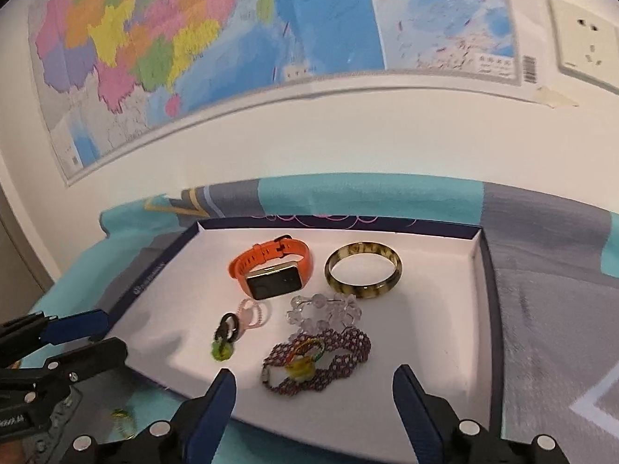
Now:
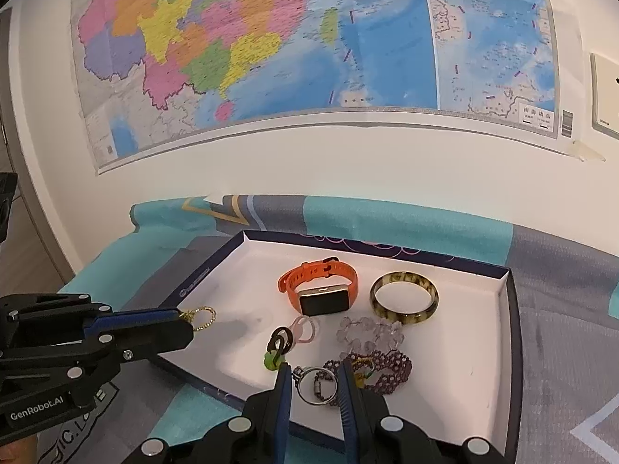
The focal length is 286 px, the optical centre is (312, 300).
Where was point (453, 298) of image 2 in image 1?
[419, 265]
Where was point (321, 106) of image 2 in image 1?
[265, 85]
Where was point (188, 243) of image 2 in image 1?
[150, 242]
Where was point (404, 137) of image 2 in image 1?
[352, 103]
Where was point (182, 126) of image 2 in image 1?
[136, 126]
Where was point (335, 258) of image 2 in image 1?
[287, 236]
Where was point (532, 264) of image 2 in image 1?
[509, 224]
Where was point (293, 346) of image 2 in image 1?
[241, 333]
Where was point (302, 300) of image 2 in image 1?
[250, 283]
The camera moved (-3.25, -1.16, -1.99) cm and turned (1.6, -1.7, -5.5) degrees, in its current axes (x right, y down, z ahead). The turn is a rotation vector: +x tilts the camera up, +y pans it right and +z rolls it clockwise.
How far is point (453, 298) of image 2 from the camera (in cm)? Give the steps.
Match in image 1: (419, 265)
Lens distortion: too large to triangulate
Depth by eye: about 23.8 cm
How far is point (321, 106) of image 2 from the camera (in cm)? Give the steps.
Match in image 1: (265, 85)
Lens distortion: too large to triangulate
Depth by eye: about 27.3 cm
